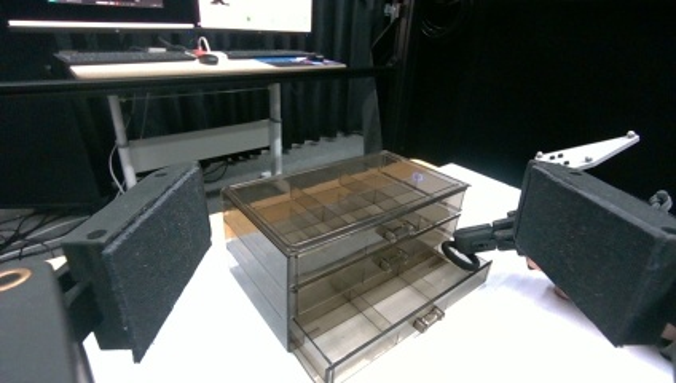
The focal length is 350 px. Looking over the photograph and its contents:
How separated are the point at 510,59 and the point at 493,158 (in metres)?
0.318

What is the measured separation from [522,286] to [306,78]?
999mm

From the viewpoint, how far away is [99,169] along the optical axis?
1548 mm

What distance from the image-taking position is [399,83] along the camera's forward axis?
52.38 inches

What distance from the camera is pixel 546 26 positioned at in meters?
0.947

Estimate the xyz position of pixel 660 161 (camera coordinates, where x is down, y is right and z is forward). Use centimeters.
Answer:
(-6.6, 71.8, 76.4)

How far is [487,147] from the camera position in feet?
3.935

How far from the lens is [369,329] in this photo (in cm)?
31.8

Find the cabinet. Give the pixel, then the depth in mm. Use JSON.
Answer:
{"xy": [343, 232], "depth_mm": 277}

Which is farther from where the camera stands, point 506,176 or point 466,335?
point 506,176

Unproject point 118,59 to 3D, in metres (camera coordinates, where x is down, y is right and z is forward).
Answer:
(-0.458, -0.762, 1.192)

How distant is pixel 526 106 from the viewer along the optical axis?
3.396ft

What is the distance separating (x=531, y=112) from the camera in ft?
3.362

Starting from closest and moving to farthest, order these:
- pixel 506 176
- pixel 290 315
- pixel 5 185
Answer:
pixel 290 315 → pixel 506 176 → pixel 5 185

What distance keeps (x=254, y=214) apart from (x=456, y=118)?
118.3 centimetres

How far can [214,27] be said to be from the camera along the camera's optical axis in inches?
58.77

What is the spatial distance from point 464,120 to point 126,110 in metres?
1.646

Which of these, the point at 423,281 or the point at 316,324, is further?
the point at 423,281
